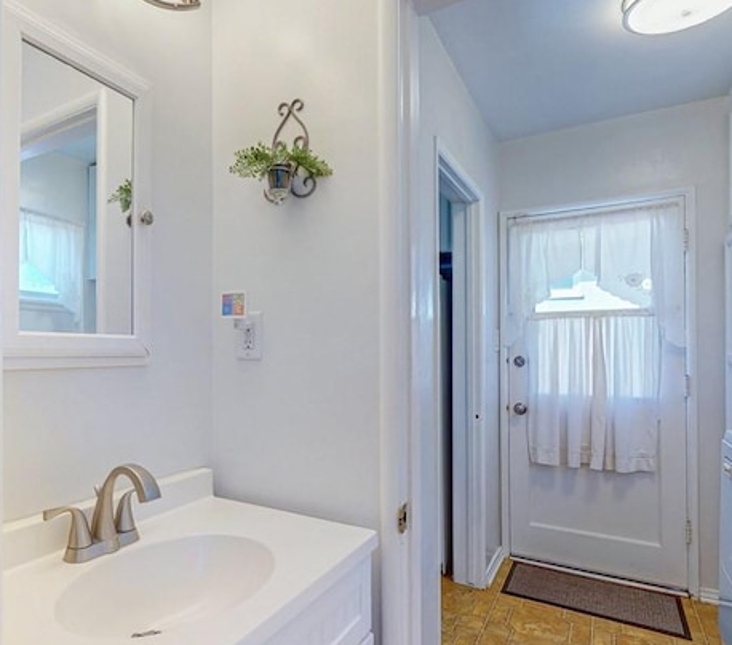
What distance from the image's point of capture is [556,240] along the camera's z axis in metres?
3.03

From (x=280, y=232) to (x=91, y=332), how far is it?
1.72 ft

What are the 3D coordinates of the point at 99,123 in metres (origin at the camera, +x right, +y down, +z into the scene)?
(-0.61, -0.45, 1.09)

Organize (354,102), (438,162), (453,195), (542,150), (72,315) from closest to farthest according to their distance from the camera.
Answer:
(72,315) → (354,102) → (438,162) → (453,195) → (542,150)

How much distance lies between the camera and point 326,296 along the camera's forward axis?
1221 mm

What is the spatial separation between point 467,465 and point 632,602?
1.01 m

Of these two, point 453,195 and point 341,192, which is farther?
point 453,195

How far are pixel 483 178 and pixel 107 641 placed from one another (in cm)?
267

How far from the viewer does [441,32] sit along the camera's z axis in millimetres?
2056

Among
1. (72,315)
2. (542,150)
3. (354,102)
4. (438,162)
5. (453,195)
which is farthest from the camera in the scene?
(542,150)

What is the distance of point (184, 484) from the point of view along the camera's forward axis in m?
1.21

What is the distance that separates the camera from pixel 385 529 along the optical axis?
112cm

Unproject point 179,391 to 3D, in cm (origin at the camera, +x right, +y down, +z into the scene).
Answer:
(-49, 18, 125)

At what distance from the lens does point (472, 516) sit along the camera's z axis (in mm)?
2592

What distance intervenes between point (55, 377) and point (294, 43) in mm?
1001

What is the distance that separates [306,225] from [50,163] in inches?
22.9

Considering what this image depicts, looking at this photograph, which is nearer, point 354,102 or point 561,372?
point 354,102

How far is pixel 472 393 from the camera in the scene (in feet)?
8.64

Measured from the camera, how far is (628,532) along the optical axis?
2.80m

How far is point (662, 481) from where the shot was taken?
2759mm

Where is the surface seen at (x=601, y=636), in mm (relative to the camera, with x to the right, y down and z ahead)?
(1010, 1367, 2228)

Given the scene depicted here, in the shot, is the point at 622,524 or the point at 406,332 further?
the point at 622,524

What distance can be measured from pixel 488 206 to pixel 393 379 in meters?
1.99
